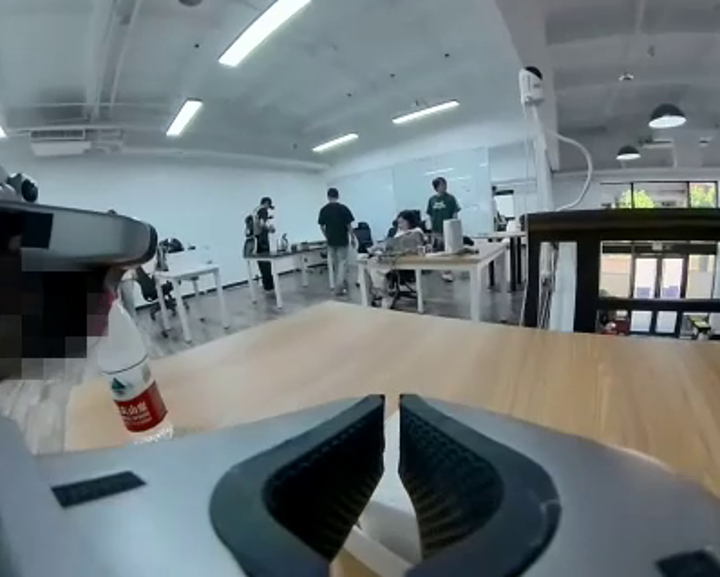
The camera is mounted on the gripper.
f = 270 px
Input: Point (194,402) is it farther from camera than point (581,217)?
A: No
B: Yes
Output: A: No
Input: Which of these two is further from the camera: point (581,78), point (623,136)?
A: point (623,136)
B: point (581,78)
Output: A: point (623,136)
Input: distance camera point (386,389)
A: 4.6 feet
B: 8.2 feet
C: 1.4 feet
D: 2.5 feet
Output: C: 1.4 feet
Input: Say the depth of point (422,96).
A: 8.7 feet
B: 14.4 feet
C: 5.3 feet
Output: B: 14.4 feet
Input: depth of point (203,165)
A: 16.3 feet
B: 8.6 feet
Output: A: 16.3 feet
